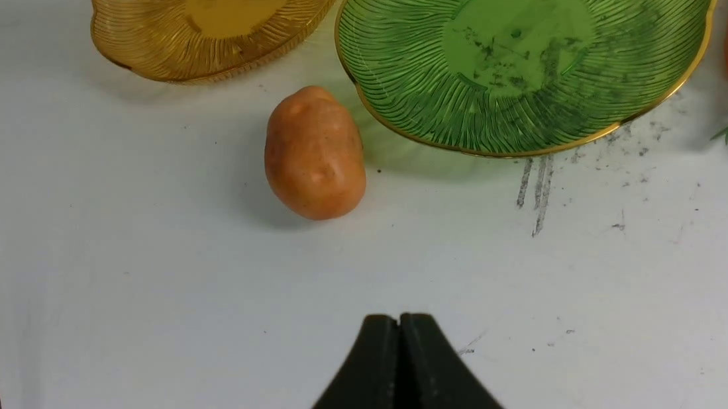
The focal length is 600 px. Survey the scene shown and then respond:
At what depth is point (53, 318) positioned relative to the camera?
43.8cm

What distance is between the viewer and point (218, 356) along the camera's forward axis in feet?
1.273

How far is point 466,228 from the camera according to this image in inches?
14.92

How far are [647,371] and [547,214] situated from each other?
0.341 ft

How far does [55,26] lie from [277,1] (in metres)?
0.233

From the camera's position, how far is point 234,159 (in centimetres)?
45.6

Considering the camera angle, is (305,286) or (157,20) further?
(157,20)

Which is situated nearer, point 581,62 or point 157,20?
point 581,62

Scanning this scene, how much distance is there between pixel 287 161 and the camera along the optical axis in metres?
0.372

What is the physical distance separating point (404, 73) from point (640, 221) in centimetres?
18.6

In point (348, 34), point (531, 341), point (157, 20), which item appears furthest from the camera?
point (157, 20)

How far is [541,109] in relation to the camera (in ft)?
1.291

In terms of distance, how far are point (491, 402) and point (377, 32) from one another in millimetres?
387

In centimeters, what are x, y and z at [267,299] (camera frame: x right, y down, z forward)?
(-6.3, 6.2, 39.6)

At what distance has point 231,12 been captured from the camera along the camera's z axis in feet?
1.698

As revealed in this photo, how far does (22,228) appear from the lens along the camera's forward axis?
48.3 cm

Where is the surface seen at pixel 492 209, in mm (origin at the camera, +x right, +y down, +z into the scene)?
(82, 3, 380)

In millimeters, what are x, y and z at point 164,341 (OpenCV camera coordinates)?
(-132, 91, 404)

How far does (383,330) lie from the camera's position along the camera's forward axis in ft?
0.348

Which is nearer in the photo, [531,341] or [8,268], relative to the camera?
[531,341]

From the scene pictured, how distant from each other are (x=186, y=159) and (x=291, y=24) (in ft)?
0.447

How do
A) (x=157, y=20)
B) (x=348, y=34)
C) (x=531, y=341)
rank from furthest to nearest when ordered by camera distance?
1. (x=157, y=20)
2. (x=348, y=34)
3. (x=531, y=341)

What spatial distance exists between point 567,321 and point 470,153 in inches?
4.42
